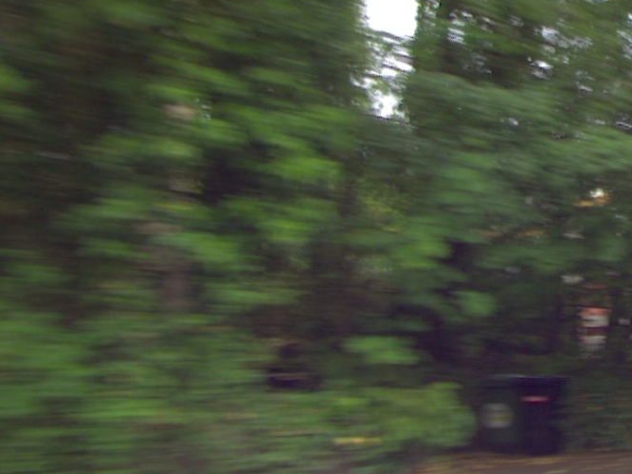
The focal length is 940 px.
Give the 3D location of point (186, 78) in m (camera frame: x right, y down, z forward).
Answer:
(-0.87, -1.06, 7.07)

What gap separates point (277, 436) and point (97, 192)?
2.23 meters

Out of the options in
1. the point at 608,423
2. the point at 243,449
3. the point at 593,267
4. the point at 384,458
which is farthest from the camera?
the point at 593,267

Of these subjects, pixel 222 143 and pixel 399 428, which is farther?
pixel 399 428

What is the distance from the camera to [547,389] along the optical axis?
10.7 metres

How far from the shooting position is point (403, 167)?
29.7 feet

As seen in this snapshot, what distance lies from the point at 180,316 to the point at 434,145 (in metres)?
3.13

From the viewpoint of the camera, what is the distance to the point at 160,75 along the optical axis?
23.2ft

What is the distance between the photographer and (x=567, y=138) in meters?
8.84

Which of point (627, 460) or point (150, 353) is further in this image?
point (627, 460)

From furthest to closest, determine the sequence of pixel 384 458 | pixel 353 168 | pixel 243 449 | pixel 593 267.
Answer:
pixel 593 267
pixel 353 168
pixel 384 458
pixel 243 449

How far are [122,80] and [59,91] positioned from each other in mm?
1398

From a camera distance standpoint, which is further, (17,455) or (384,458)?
(384,458)

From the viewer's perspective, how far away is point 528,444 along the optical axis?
10909 millimetres

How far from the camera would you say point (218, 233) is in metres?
7.43

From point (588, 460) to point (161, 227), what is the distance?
15.0 feet

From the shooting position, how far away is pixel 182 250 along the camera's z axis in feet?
22.3

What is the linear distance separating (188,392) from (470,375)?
246 inches

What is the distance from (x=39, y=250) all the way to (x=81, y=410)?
1606 millimetres

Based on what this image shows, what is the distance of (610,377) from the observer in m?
10.8

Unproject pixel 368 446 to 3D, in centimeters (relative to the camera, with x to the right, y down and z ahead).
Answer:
(45, 172, 803)

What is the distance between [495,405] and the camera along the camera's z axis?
11179 millimetres

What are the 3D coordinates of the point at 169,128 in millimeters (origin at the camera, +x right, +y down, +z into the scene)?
(-962, -705, 6892)
